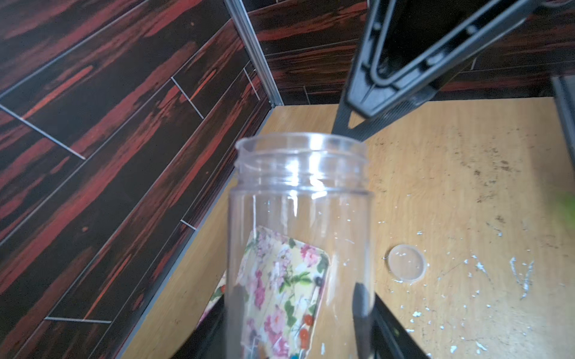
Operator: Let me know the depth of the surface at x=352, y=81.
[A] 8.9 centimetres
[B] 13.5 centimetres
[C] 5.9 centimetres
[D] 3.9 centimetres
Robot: A
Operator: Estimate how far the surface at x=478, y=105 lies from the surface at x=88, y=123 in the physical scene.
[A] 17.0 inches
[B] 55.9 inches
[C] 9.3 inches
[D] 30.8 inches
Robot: D
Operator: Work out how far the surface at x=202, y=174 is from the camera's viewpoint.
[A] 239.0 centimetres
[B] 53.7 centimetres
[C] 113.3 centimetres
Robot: B
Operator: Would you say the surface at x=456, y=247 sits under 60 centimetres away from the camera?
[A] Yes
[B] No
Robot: A
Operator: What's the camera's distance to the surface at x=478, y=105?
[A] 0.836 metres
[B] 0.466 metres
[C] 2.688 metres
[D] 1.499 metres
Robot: B
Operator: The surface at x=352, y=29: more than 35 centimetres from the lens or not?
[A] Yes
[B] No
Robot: A
